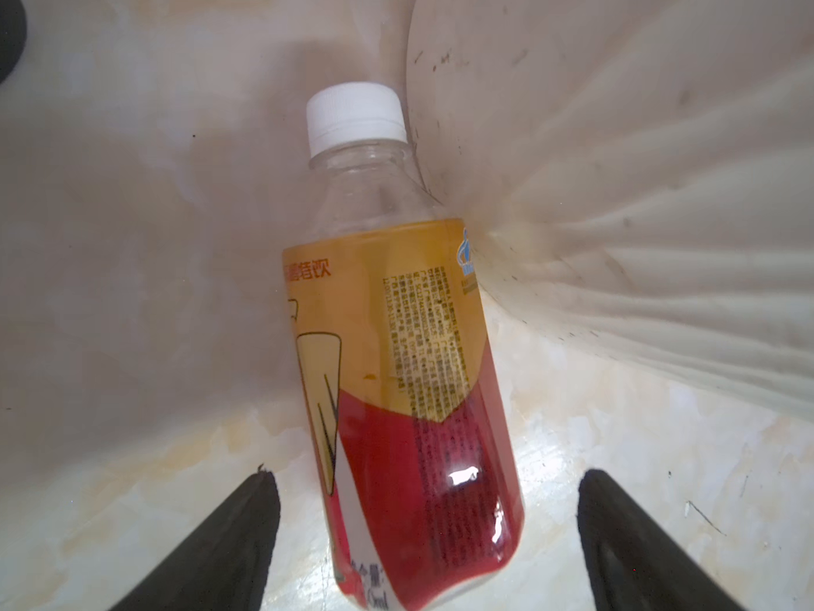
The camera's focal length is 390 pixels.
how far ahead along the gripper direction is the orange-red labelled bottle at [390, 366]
1.4 centimeters.

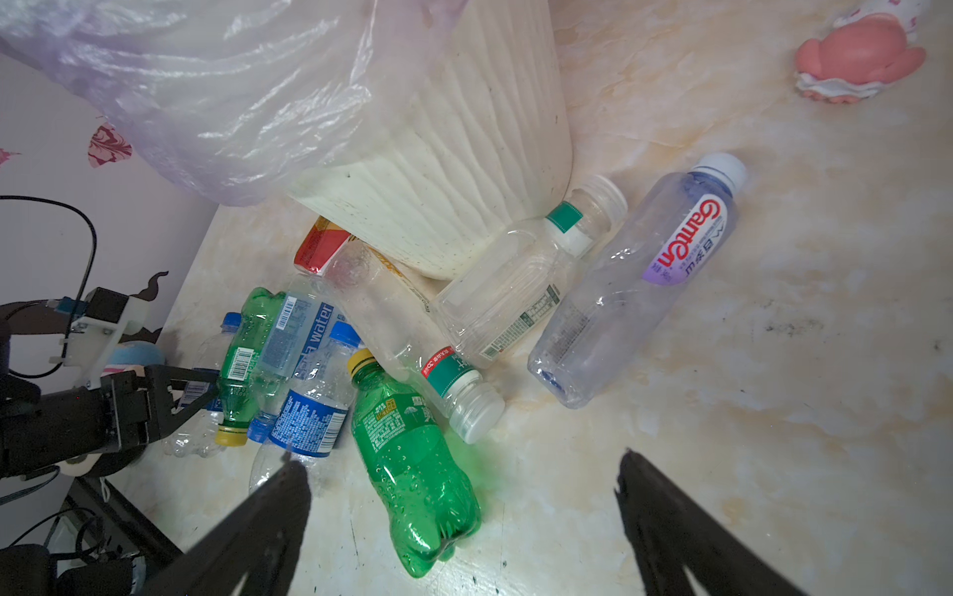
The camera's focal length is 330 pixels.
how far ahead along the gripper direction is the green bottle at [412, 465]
9.5 centimeters.

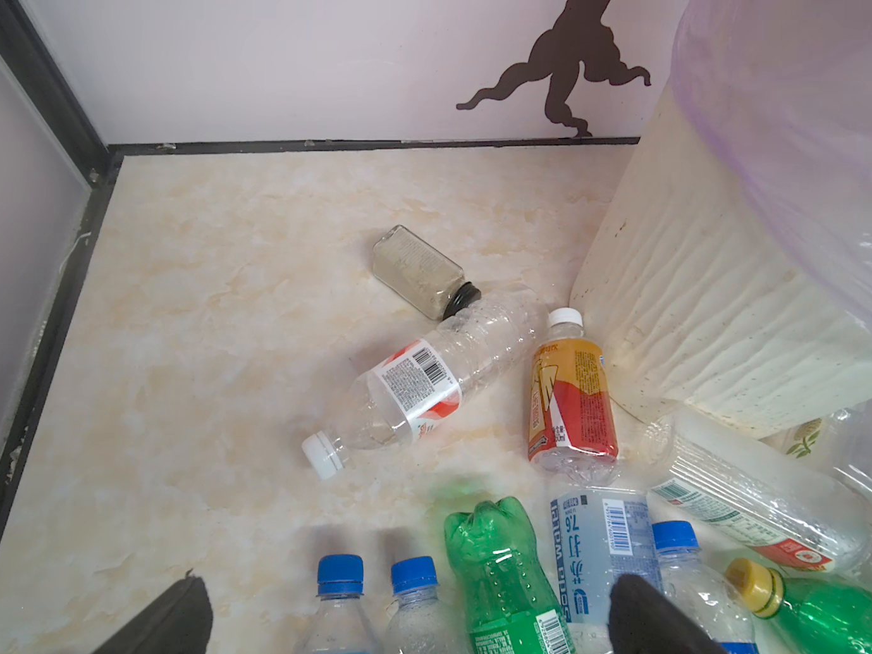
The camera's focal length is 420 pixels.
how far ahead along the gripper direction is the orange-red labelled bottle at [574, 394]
21.3 centimeters.

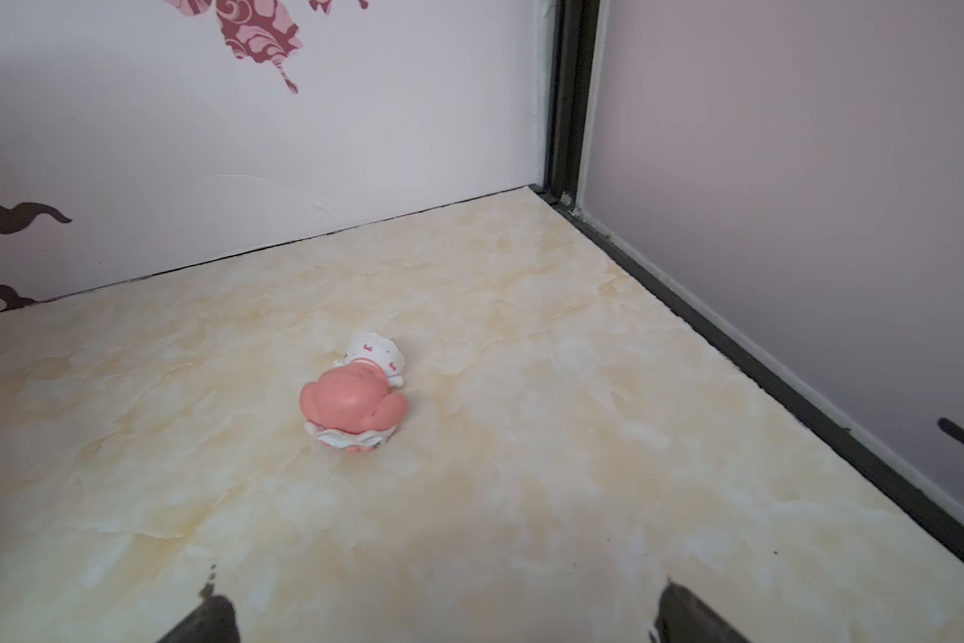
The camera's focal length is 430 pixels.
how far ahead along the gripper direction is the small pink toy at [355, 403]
13.5 centimeters.

